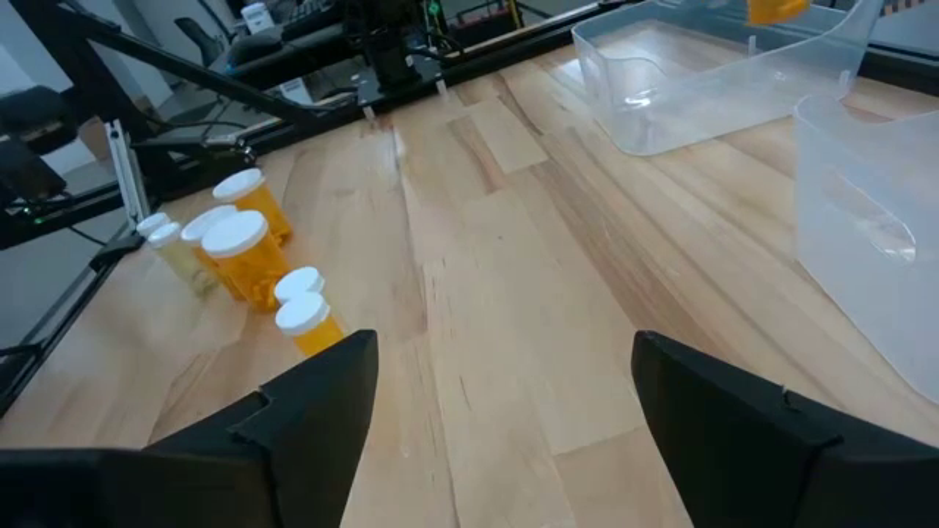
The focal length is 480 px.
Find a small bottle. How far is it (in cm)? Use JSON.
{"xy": [304, 320], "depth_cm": 23.9}
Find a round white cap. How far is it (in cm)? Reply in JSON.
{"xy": [245, 181], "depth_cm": 41.0}
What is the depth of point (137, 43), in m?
0.573
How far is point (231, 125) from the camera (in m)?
0.693
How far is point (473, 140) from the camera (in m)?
0.507
